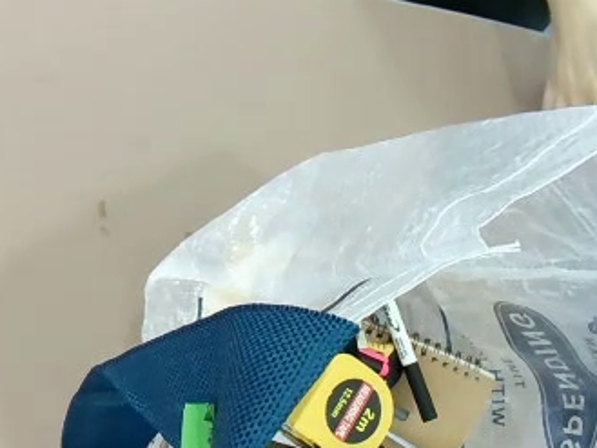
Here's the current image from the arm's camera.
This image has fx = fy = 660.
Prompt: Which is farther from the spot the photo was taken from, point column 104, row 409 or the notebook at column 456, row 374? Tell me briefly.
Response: It's the notebook at column 456, row 374.

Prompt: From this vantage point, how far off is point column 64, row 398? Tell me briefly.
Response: That's 37.4cm.

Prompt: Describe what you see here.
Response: A clear plastic bag with dark printing lies on a plain beige surface, with a yellow tape measure, a black-and-white marker, a spiral notebook and some blue mesh material in or around its opening.

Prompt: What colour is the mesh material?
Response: Dark blue.

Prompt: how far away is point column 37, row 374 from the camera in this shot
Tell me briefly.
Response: Roughly 36.8cm.

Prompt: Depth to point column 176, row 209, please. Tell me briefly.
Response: About 40.8cm from the camera.

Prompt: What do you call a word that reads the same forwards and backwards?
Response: A word that reads the same in both directions is called a palindrome.

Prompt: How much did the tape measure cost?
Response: I can't tell the tape measure's price from the photo.

